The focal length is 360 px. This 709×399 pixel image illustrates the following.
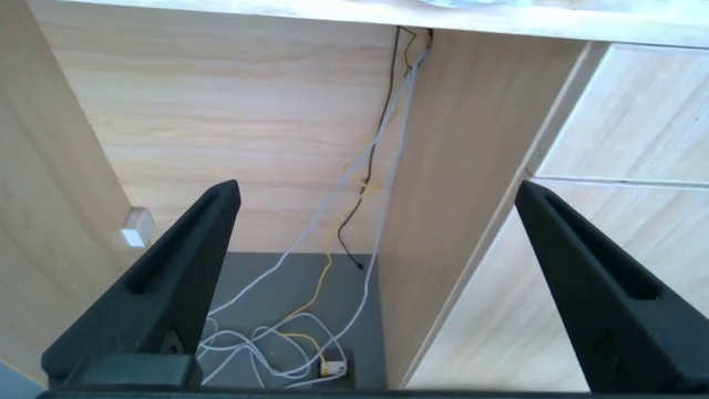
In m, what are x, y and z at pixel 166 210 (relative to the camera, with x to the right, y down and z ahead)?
(-0.532, -0.003, 1.023)

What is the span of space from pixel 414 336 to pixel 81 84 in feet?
2.791

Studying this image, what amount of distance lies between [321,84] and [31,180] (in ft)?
1.869

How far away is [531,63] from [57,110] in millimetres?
843

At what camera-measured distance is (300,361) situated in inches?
38.21

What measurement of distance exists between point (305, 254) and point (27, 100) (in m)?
0.751

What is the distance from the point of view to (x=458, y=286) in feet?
1.677

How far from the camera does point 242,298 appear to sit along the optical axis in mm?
1059

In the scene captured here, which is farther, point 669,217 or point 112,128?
point 112,128

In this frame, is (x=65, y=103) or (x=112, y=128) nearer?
(x=65, y=103)

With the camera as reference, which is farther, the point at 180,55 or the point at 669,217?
the point at 180,55

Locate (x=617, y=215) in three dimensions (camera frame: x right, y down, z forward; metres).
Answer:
(0.310, 0.005, 0.426)

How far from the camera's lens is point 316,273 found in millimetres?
1119

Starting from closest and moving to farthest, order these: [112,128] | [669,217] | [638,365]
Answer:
[638,365] < [669,217] < [112,128]

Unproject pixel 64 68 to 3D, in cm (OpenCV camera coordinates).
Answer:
(-57.8, -28.6, 71.5)

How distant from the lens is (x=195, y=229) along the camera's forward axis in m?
0.103

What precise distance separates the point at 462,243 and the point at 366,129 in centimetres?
43.1

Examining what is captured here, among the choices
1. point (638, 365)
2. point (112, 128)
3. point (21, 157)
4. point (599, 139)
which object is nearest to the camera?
point (638, 365)

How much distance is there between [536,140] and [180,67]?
683 millimetres

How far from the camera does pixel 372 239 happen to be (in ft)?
3.678

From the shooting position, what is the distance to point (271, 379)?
3.095 ft

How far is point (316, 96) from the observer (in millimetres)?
770

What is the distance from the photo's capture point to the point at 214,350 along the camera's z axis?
975mm
